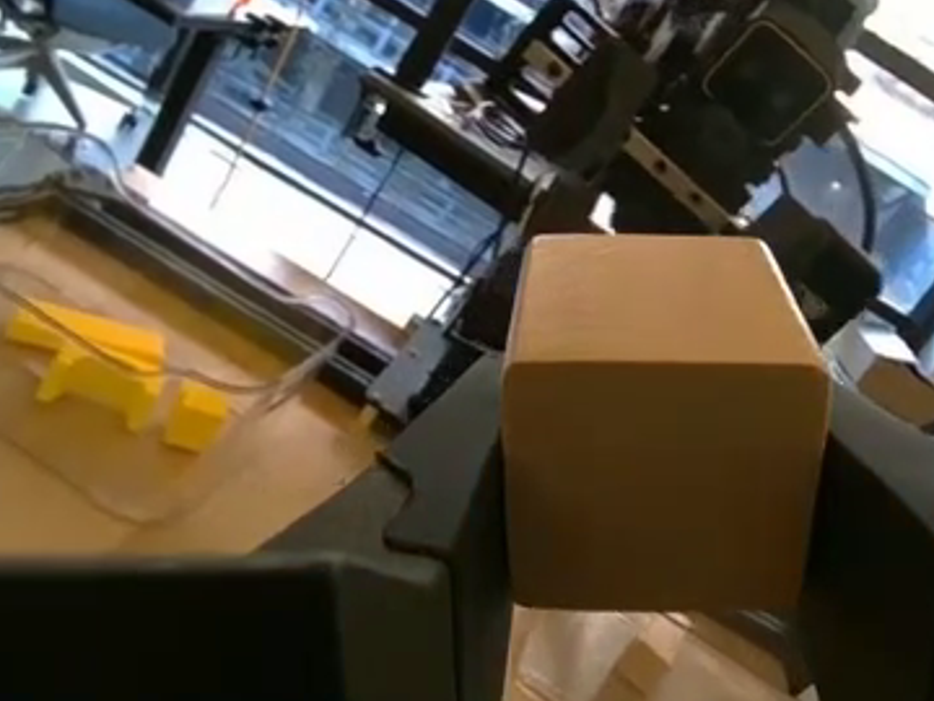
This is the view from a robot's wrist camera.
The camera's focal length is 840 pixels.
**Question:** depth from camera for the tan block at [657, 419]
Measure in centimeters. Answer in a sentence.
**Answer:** The tan block at [657, 419] appears at a camera distance of 8.0 cm.

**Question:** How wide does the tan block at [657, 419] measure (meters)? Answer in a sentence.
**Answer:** The real width of the tan block at [657, 419] is roughly 0.031 m.

